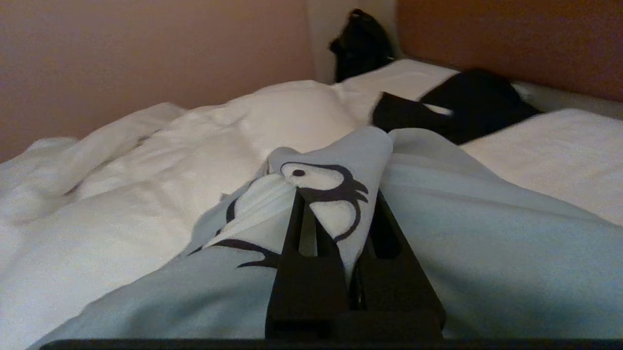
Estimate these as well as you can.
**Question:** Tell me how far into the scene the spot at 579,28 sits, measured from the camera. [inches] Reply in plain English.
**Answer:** In camera coordinates, the spot at 579,28 has a depth of 28.1 inches.

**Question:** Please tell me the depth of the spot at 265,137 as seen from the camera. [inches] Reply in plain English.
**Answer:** Seen from the camera, the spot at 265,137 lies at a depth of 34.6 inches.

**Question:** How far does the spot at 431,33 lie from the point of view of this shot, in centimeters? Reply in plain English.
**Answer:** From the viewpoint of this photo, the spot at 431,33 is 123.2 centimeters away.

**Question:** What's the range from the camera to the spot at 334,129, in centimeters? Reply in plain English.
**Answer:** In camera coordinates, the spot at 334,129 has a depth of 89.8 centimeters.

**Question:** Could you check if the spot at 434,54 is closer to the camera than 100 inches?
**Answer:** Yes.

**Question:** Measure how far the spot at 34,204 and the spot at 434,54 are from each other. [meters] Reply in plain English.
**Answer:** The Euclidean distance from the spot at 34,204 to the spot at 434,54 measures 1.532 meters.

